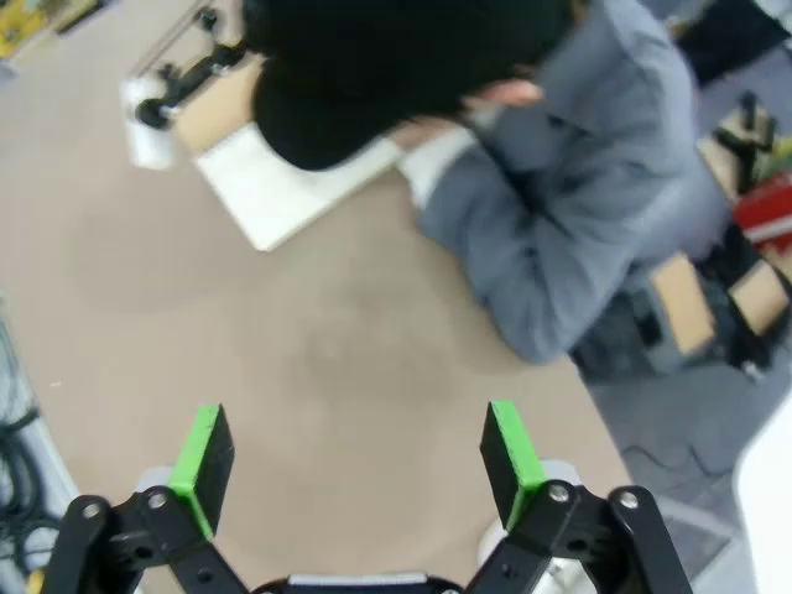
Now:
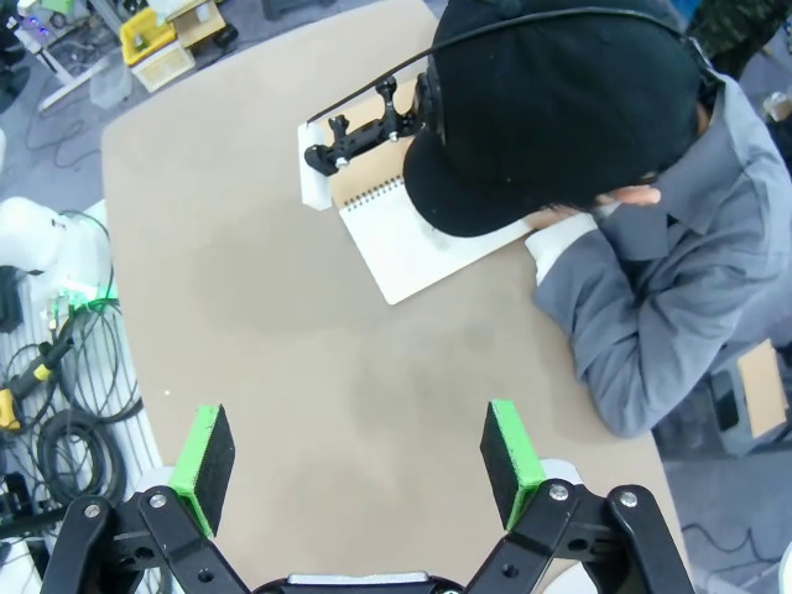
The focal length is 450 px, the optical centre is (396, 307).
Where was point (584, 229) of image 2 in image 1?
[464, 146]
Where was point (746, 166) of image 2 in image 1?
[632, 52]
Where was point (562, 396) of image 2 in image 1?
[461, 326]
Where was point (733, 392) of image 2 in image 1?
[653, 311]
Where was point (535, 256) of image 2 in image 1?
[409, 179]
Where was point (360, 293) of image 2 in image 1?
[230, 245]
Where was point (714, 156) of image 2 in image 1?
[595, 46]
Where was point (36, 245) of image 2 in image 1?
out of view
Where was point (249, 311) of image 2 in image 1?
[120, 283]
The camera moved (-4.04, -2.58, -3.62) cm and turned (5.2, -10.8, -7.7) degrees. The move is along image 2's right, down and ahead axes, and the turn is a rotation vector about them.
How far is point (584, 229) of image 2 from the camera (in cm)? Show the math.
Match in image 1: (464, 146)
Lens distortion: too large to triangulate
Depth ≈ 49.9 cm
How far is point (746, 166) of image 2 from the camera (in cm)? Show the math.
Match in image 1: (632, 52)
Lens distortion: too large to triangulate
Depth ≈ 31.8 cm
